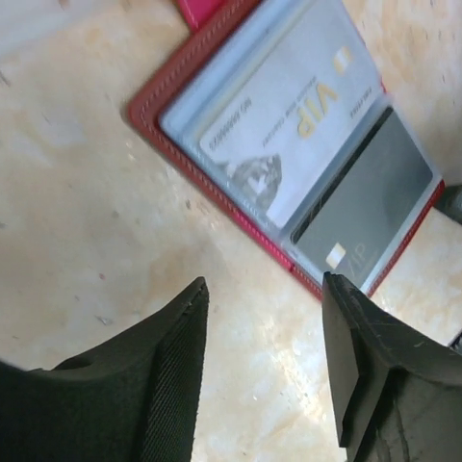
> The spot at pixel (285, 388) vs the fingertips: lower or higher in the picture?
lower
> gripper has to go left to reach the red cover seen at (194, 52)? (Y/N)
Y
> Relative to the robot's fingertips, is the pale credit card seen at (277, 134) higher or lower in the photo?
higher
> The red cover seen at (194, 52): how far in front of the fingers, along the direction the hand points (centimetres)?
~6.6 centimetres
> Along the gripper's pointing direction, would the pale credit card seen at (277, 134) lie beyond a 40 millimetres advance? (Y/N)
Y
